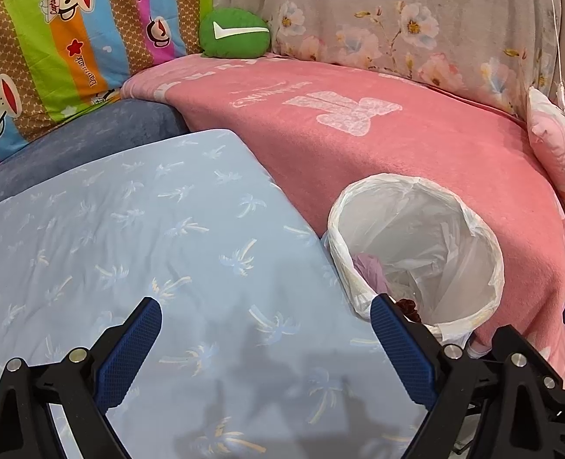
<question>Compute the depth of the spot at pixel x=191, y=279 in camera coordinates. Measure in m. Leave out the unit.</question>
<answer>0.277</answer>
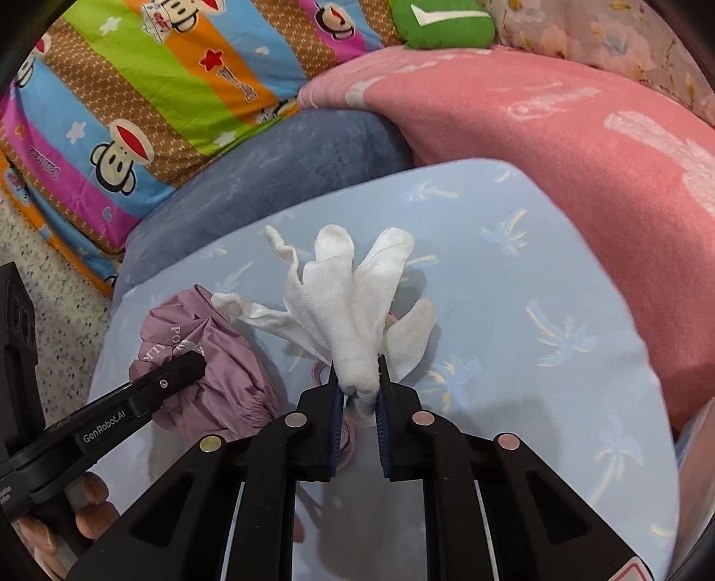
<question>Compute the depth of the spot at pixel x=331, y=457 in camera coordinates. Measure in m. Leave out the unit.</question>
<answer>0.067</answer>
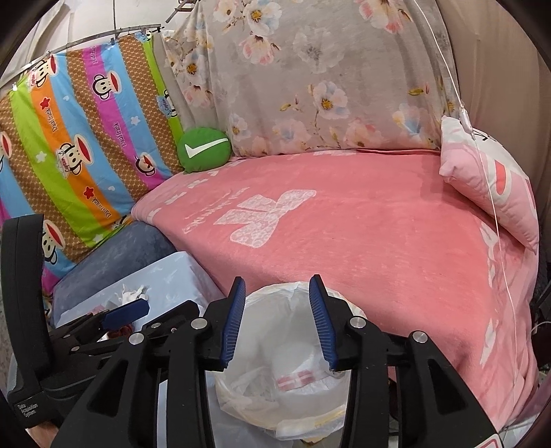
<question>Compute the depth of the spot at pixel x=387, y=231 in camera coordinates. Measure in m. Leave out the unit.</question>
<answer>0.390</answer>
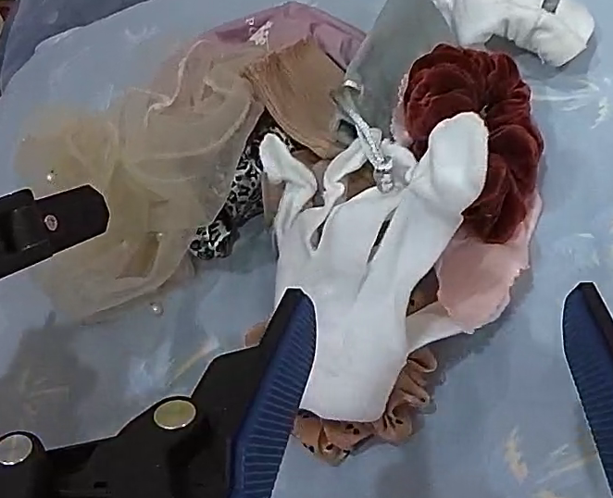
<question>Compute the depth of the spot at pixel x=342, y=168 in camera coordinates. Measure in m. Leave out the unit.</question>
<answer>0.196</answer>
